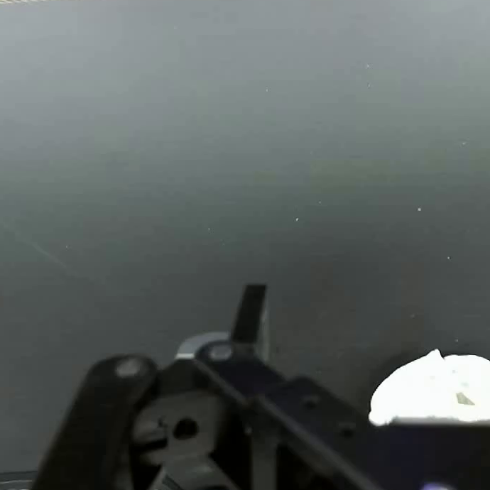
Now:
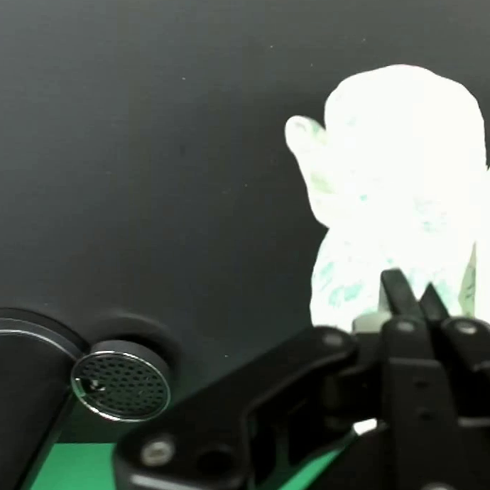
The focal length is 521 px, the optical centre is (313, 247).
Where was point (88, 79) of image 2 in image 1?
[219, 307]
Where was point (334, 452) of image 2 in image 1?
on the gripper
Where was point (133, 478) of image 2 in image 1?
on the gripper
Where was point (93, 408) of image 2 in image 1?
out of view
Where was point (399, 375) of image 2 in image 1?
on the gripper
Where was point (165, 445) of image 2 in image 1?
on the gripper
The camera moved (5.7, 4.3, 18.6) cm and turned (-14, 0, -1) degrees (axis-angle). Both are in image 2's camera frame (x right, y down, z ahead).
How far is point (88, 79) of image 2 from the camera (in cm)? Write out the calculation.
In image 1: (219, 307)
Lens distortion: small
Corrected for the turn = (219, 307) rotated by (14, 0, 1) degrees = (219, 177)
Disparity in x = 219 - 88 = 131 px
Pixels from centre = 219 - 313 = -94 px
Depth = (focal length × move right - pixels from centre × move ahead) / disparity = (521 × 5.7 - (-94) × 18.6) / 131 = (2969.7 - (-1748.4)) / 131 = 4718.1 / 131 = 36.0 cm
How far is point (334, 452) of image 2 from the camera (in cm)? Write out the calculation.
In image 1: it moves with the camera, so can't triangulate
Estimated depth ≈ 11.9 cm
